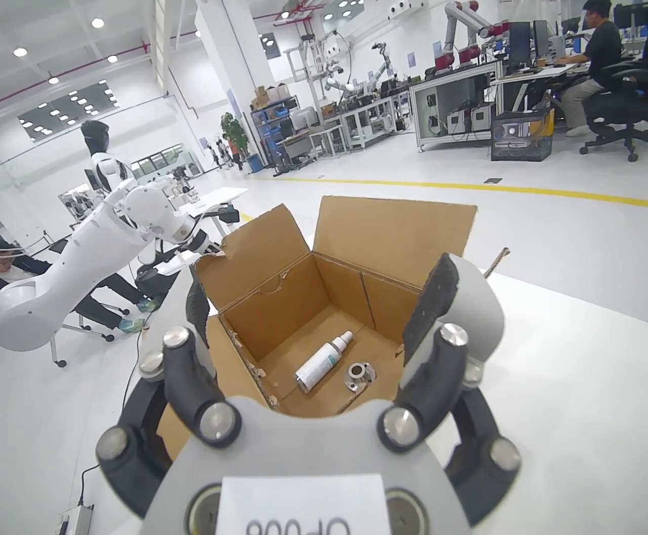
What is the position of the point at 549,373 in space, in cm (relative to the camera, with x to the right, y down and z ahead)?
(33.9, 16.3, 32.2)

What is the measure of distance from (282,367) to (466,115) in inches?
139.56

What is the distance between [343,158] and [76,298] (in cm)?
496.0

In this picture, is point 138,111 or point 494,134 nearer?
point 494,134

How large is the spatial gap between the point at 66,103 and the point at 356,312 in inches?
342.88

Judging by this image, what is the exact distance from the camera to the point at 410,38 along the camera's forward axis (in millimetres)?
4964

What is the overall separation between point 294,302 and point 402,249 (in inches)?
10.91

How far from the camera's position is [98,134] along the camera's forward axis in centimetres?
157.2

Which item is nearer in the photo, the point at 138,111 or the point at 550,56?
the point at 550,56

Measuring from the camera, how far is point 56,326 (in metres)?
0.443

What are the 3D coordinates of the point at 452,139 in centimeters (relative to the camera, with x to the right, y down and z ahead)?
(175.6, -153.9, 299.6)

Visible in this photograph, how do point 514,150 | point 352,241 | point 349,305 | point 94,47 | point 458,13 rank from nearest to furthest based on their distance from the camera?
point 352,241 < point 349,305 < point 514,150 < point 458,13 < point 94,47

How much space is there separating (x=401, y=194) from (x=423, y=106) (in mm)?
1637

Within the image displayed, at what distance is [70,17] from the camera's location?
14.149 feet

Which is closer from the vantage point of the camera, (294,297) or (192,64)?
(294,297)

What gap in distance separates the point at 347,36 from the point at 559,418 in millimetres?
7898

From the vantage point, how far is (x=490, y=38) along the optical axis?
266.1 centimetres

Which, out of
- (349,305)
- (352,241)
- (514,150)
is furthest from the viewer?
(514,150)

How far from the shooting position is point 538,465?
0.823ft

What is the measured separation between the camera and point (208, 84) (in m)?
6.463

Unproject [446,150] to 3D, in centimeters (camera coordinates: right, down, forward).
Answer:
(174.1, -144.4, 311.4)

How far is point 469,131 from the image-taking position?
281.1 cm

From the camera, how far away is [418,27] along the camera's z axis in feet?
15.728
